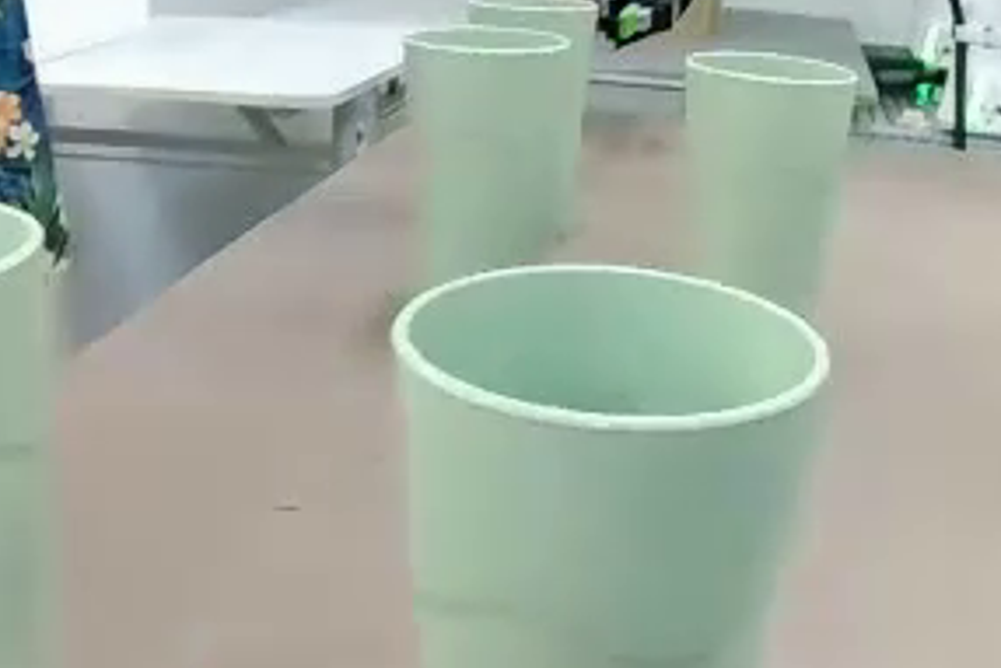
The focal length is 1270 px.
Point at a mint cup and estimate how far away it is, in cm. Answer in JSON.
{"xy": [603, 606], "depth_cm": 23.8}
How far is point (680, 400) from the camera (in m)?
0.30
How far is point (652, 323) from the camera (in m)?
0.29
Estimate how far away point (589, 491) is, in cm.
22.5
